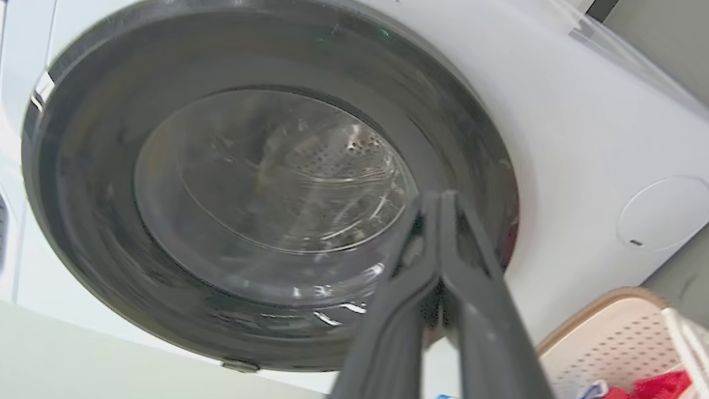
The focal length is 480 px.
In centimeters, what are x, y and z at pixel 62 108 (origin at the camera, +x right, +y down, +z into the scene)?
(-24.9, -7.9, 44.7)

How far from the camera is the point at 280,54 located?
15.73 inches

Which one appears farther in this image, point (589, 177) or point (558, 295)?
point (558, 295)

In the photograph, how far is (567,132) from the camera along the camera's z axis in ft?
1.50

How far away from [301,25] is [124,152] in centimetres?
24.6

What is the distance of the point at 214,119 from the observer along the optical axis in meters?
0.52

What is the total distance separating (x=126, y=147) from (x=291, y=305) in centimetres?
27.5

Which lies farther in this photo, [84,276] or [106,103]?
[84,276]

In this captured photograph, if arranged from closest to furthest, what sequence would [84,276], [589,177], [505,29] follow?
[505,29] < [589,177] < [84,276]

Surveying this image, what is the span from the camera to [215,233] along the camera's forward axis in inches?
24.71

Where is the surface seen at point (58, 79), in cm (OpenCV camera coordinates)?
(-24.1, -9.9, 42.4)

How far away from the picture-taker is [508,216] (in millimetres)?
474

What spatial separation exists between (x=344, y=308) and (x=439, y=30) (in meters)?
0.38

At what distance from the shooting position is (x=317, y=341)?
2.094ft

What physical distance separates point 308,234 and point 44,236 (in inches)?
10.78

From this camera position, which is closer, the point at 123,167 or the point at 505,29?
the point at 505,29

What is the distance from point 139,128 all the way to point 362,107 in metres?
0.22

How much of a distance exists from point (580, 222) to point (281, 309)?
39.1cm

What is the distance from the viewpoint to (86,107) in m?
0.45

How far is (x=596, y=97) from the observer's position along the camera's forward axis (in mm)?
432

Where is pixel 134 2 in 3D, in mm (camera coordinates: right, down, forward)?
(-166, -151, 384)

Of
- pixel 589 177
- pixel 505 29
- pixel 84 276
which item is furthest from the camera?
pixel 84 276

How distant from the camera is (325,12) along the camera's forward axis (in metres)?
0.37
